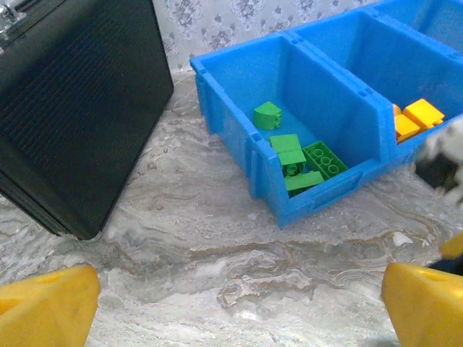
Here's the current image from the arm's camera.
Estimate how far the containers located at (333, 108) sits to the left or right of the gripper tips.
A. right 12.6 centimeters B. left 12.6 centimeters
A. right 12.6 centimeters
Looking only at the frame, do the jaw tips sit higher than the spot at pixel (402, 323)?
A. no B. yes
B. yes
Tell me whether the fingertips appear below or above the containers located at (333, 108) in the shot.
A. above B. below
B. below
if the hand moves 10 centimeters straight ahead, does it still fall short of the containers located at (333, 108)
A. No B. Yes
B. Yes
